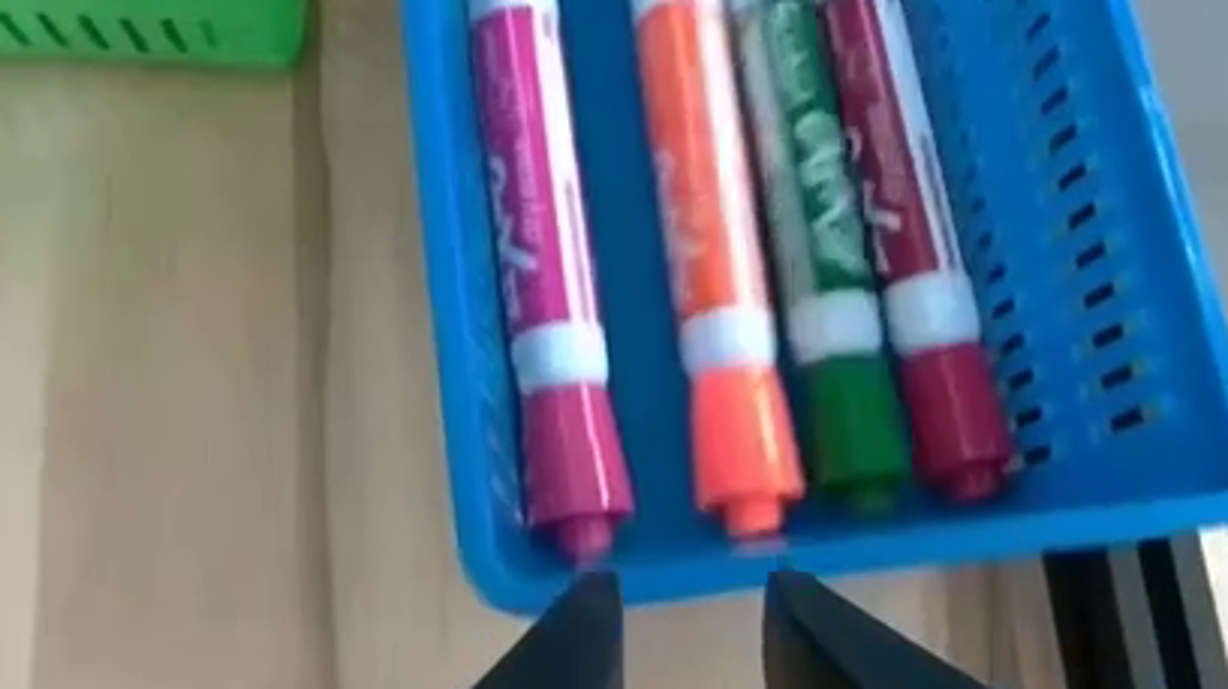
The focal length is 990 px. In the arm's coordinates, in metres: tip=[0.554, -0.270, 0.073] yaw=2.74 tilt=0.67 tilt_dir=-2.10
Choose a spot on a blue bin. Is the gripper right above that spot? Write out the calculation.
Blue bin: pixel (1106, 371)
Spot straight below the gripper: (695, 633)
Offset right in the image ~ 0.074 m
Offset up in the image ~ 0.047 m
Image right, in the arm's axes = (cos(yaw), sin(yaw)) = (cos(2.74), sin(2.74)) = (-0.920, 0.391)
Image up, in the arm's axes = (-sin(yaw), cos(yaw)) = (-0.391, -0.920)
Move = offset right * image right + offset up * image up = 0.074 * (-0.920, 0.391) + 0.047 * (-0.391, -0.920) = (-0.086, -0.014) m
Target = tip + move = (0.554, -0.270) + (-0.086, -0.014) = (0.468, -0.284) m
Length of the move = sqrt((-0.086)**2 + (-0.014)**2) = 0.087 m
Lined up (within 0.02 m)? 0.087 >= 0.02, so no
